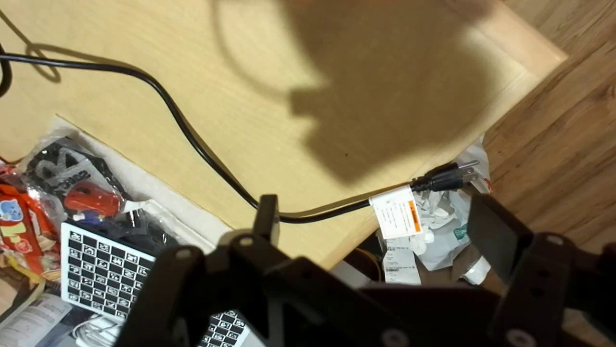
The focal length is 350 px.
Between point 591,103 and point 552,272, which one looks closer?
point 552,272

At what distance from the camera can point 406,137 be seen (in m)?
0.36

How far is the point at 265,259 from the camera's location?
106mm

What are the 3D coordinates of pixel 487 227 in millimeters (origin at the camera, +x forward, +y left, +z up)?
(145, -73, -22)

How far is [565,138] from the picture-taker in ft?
4.40

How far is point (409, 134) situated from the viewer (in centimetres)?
36.0

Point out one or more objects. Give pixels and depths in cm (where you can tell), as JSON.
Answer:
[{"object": "table", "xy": [255, 140], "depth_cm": 40.6}, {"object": "cable", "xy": [211, 162]}, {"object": "plug", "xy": [445, 179], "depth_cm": 36.9}]

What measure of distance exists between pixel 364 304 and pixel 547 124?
1.54m

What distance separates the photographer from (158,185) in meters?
0.48

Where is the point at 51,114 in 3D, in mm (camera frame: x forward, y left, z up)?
(466, 341, 77)

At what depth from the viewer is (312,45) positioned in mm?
340

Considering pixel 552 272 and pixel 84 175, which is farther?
pixel 84 175

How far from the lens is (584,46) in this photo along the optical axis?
1.15 metres

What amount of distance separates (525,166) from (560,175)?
134 mm

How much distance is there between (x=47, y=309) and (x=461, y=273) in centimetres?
82.3

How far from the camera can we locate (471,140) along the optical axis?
1.159ft

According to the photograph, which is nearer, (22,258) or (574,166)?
(22,258)

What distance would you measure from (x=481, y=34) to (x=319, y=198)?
236mm
